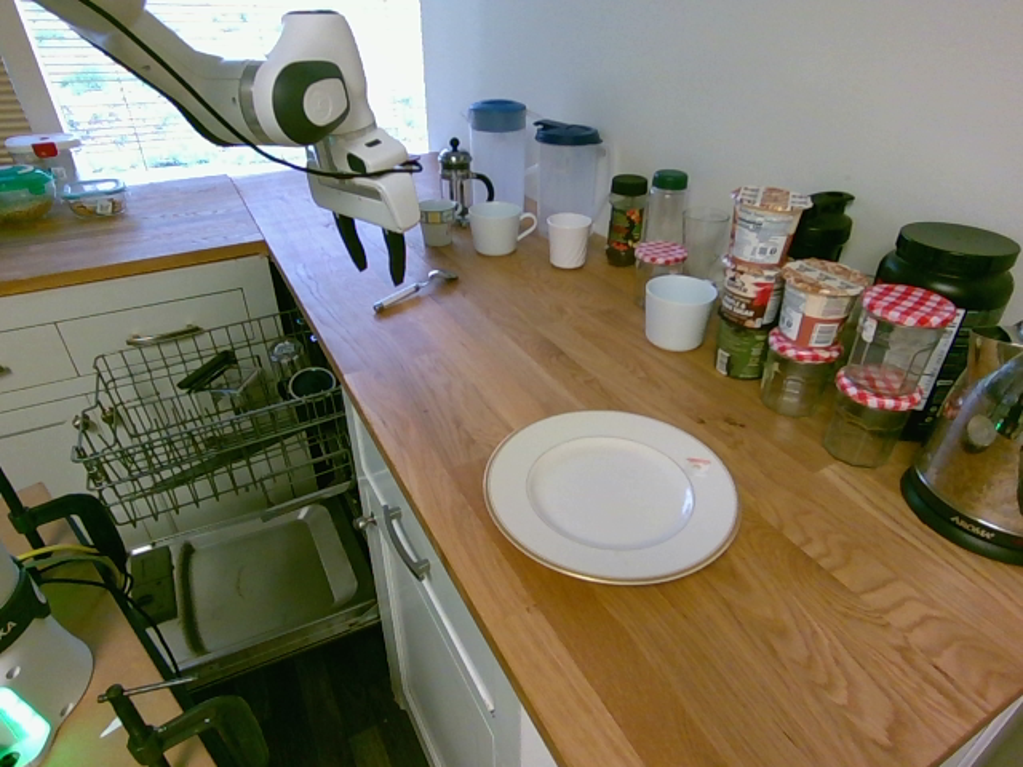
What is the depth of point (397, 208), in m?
0.808
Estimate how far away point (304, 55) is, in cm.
69.9
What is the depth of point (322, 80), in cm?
69.6
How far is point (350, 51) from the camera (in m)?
0.748
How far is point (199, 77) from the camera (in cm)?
70.1
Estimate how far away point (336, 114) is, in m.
0.726
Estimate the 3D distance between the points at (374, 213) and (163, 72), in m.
0.280
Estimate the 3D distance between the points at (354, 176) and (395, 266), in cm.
13.5
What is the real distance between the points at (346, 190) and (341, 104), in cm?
15.3
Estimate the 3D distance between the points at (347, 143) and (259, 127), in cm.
11.7
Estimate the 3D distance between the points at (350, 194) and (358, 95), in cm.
13.5
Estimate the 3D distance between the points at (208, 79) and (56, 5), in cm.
21.5
